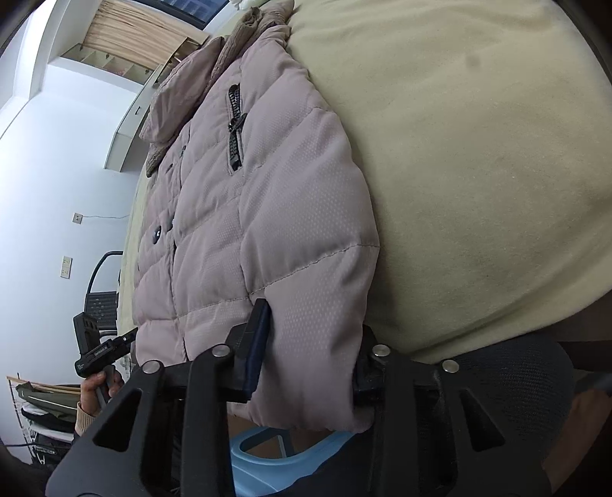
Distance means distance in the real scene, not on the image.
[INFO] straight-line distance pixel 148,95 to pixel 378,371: 280.3 centimetres
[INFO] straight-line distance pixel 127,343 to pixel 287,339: 50.5 centimetres
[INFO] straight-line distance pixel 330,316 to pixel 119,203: 239.1 centimetres
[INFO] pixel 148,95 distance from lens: 172.5 centimetres
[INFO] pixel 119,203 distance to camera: 172.6 centimetres
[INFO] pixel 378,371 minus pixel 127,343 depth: -31.4 centimetres
